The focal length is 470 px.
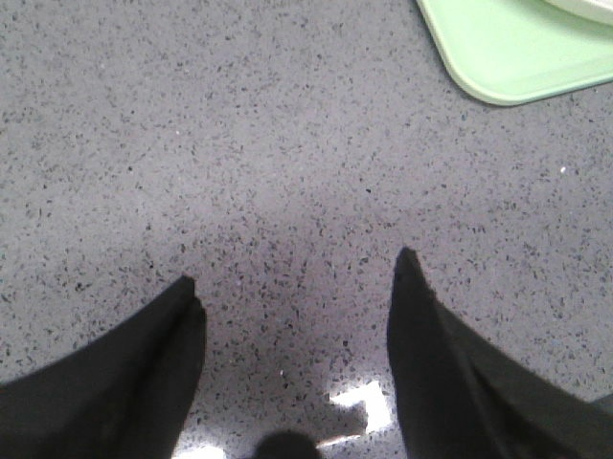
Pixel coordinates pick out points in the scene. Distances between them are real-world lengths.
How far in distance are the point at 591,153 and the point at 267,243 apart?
0.616 feet

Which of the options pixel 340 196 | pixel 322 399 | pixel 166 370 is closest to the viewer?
pixel 166 370

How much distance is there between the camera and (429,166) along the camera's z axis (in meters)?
0.255

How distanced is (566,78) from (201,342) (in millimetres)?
263

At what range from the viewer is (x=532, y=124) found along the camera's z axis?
0.879 ft

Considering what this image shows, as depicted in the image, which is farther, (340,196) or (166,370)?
(340,196)

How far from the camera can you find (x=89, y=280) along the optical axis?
8.72 inches

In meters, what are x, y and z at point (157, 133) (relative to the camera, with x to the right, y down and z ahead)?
(-0.079, -0.039, 0.248)

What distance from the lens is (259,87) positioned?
0.859 feet

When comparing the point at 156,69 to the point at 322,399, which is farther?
the point at 156,69

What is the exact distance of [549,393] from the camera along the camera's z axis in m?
0.072

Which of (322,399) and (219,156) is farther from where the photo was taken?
(219,156)

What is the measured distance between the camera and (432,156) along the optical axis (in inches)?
10.11

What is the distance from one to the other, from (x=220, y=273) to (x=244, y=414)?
64 millimetres

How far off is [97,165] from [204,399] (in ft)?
0.414

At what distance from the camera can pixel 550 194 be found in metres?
0.255

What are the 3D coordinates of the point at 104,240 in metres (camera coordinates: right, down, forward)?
(-0.098, 0.016, 0.228)

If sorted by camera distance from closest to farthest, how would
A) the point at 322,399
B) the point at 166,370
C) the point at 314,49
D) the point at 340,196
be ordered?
the point at 166,370 < the point at 322,399 < the point at 340,196 < the point at 314,49

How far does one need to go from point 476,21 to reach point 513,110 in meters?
0.060

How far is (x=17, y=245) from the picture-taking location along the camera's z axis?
0.735 feet

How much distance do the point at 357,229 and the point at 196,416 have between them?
114mm

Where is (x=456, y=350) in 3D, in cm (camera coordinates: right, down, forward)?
(2.7, 2.6, 8.5)

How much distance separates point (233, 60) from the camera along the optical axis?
0.266m
